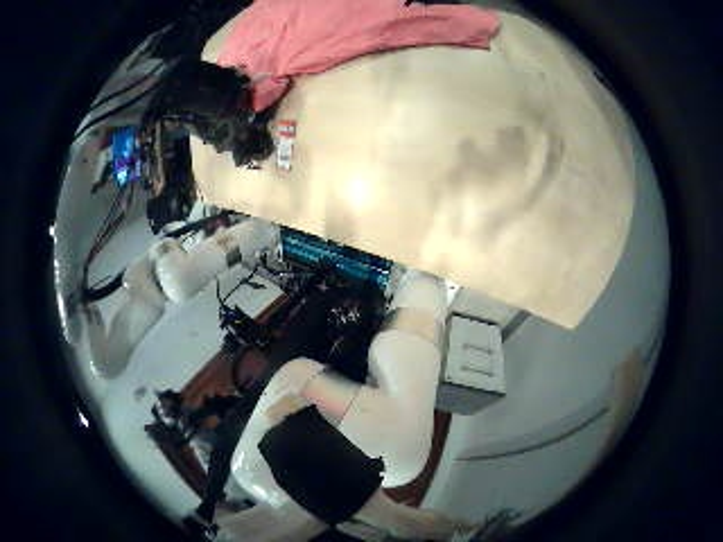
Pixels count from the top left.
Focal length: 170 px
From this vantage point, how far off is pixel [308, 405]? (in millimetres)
133 mm.
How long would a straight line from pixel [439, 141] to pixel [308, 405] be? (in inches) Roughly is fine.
13 in.
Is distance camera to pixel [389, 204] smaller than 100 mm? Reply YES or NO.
NO.
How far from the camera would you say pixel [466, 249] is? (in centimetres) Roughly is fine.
23 cm.
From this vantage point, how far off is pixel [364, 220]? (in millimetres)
278 mm.
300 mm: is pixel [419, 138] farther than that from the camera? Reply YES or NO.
NO.
